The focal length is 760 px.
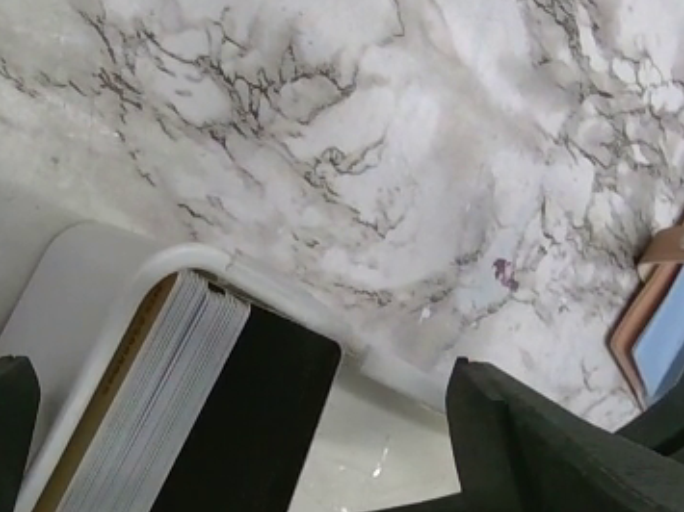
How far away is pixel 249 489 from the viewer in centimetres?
17.4

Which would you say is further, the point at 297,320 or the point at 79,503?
the point at 297,320

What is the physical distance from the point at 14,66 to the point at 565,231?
10.27 inches

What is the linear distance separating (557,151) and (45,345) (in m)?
0.245

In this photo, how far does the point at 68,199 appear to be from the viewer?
190mm

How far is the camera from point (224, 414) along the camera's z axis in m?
0.177

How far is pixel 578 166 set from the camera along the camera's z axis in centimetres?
35.1

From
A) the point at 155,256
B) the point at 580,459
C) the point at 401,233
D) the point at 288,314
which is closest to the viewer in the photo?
the point at 580,459

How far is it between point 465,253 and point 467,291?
0.018 meters

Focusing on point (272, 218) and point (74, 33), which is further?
point (272, 218)

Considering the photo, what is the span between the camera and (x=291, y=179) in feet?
0.784

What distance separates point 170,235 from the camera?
0.700 feet

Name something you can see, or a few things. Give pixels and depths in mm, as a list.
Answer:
- white tray (85, 274): 164 mm
- card holder (675, 241): 395 mm

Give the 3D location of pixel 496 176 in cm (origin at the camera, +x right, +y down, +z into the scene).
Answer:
(6.1, -3.2, 31.1)

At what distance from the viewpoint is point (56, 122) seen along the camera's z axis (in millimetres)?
183

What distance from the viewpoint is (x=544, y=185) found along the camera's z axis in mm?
337

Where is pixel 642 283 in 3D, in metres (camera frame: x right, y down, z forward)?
(0.164, 0.016, 0.429)

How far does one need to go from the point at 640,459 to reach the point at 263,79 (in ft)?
0.522
